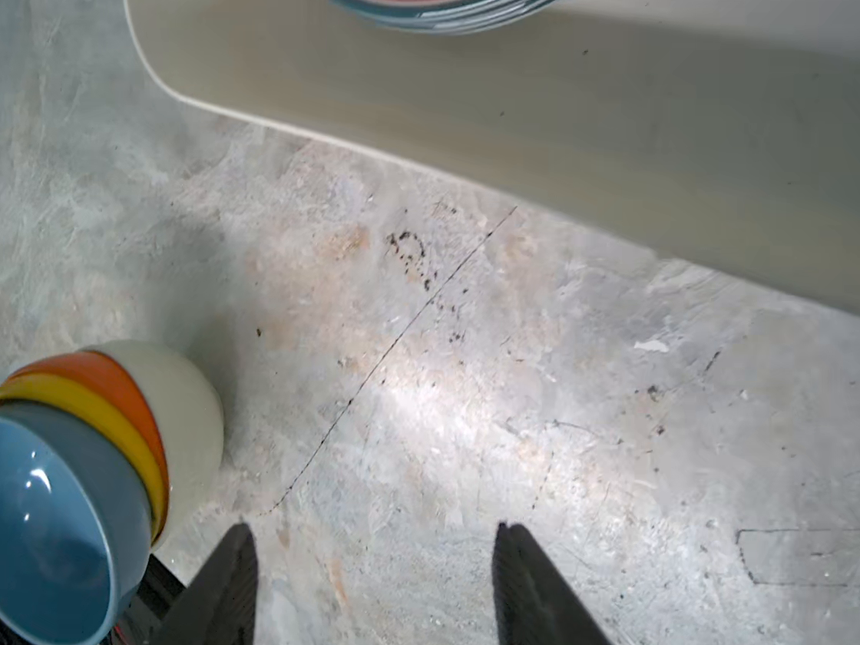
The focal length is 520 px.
(1) Would turning the camera to the right make the blue bowl @ (47, 508) drift toward the edge of the frame?
Solution: Yes
(2) Moving sideways, through which edge could the yellow bowl @ (37, 387) leave the frame only after the longer trip: left or right?
Solution: Right
(3) If this photo were mirrored left to right, would the part of the yellow bowl @ (37, 387) end up on the left half?
Solution: No
